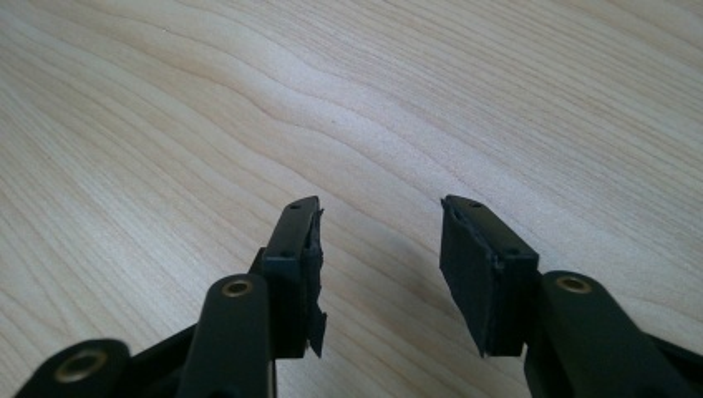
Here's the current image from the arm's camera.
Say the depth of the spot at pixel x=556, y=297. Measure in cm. Estimated at 6.2 centimetres.
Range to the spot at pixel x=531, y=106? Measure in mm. Approximately 136 millimetres.
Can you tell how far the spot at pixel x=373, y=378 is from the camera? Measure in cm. 11.3 centimetres, roughly.
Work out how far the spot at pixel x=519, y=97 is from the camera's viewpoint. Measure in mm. Roughly 137 millimetres from the viewpoint.
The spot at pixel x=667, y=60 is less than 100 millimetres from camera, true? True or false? false
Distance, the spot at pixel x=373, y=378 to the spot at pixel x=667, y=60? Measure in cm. Just about 15.9 centimetres.
